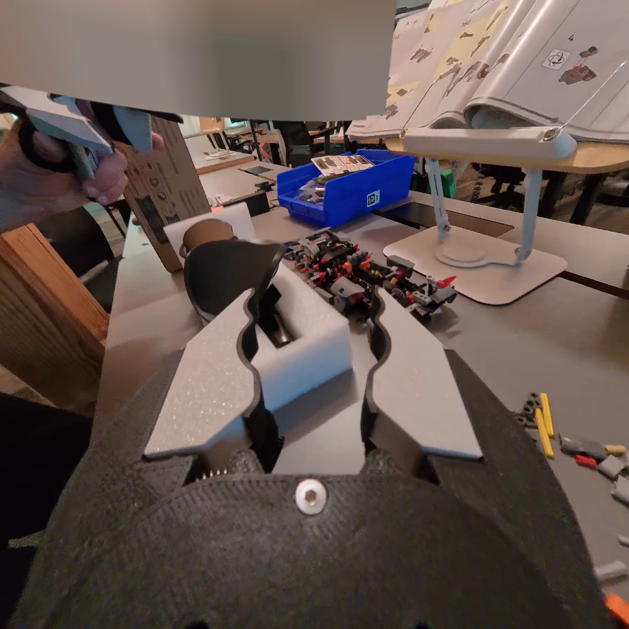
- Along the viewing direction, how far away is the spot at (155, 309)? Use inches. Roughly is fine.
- Approximately 18 in.
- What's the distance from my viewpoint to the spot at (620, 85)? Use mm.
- It's roughly 218 mm from the lens.
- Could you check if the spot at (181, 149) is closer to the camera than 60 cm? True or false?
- true
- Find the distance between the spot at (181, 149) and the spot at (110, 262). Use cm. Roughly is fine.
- Roughly 116 cm in a straight line.
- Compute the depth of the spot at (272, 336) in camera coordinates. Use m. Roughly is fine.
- Close to 0.27 m.
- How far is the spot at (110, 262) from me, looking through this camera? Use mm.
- It's about 1306 mm away.
